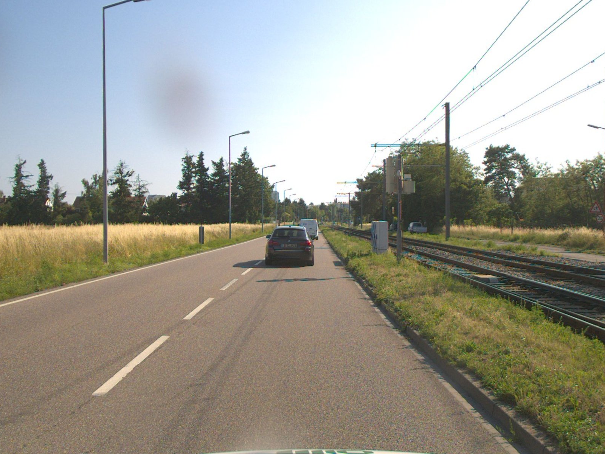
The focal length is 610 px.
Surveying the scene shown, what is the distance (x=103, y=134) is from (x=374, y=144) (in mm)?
32573

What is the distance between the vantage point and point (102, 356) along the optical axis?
23.3 ft

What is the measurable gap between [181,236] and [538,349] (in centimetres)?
3170

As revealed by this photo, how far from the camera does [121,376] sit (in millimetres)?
6192

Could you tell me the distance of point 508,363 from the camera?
239 inches

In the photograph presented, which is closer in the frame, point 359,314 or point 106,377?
point 106,377

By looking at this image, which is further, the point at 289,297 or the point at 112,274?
the point at 112,274

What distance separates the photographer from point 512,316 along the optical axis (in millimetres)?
8848

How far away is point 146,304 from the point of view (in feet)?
38.7

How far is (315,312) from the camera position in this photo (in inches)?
439

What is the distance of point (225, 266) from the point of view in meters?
22.6

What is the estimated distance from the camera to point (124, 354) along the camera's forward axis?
23.8 feet

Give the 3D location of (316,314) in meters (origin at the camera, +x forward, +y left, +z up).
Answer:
(10.75, -0.25, -1.47)

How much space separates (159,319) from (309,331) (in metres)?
2.62

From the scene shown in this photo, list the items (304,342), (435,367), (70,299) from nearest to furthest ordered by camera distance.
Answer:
(435,367) < (304,342) < (70,299)

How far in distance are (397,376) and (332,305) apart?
18.4 feet

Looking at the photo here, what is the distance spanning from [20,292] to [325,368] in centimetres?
869

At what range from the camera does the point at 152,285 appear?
1548cm

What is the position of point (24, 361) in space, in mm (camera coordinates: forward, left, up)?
(6827, 3133, -1438)

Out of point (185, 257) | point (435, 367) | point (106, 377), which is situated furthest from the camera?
point (185, 257)

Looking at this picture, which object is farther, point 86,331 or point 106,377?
point 86,331

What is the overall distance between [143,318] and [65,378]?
12.8 feet

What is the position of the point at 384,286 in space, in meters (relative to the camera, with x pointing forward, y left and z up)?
(13.55, -1.81, -1.26)
